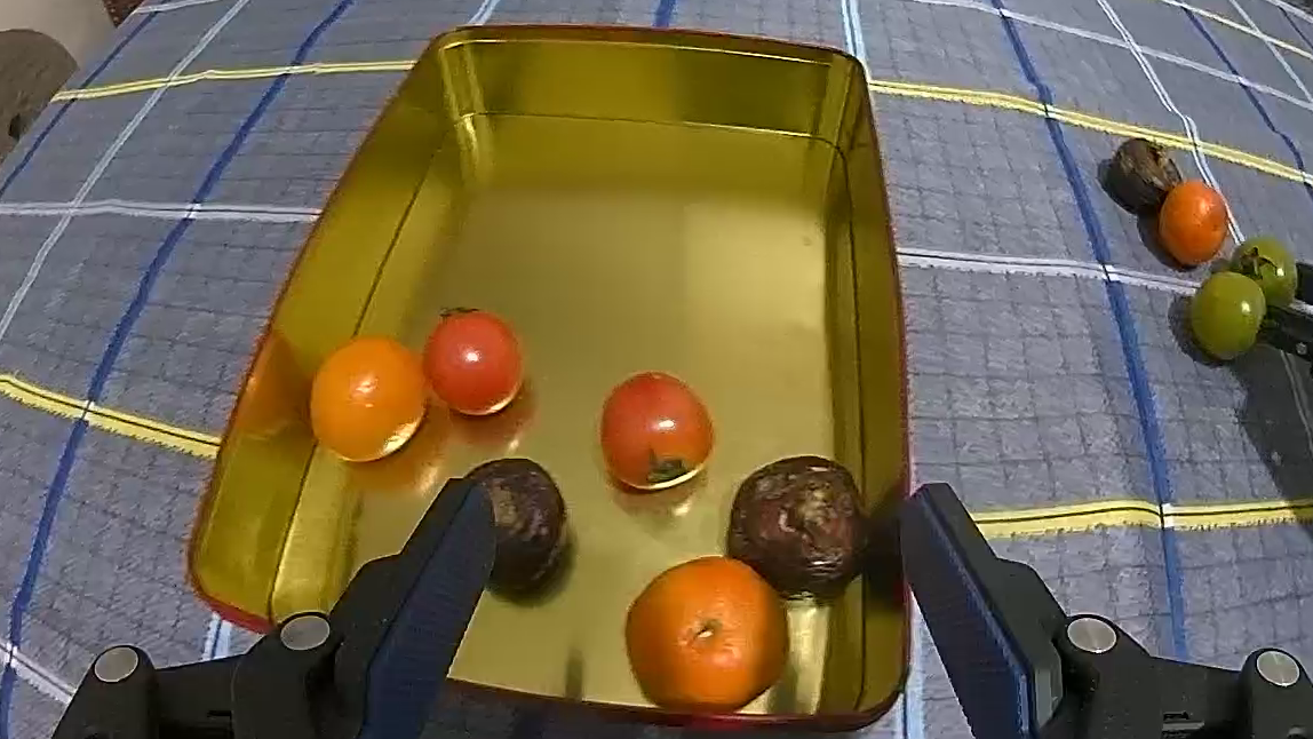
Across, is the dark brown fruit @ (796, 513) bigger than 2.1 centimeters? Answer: yes
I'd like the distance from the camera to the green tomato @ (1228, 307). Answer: about 21.8 centimeters
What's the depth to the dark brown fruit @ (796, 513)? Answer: about 17.2 centimeters
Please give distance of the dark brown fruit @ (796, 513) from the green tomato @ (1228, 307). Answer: about 19.8 centimeters
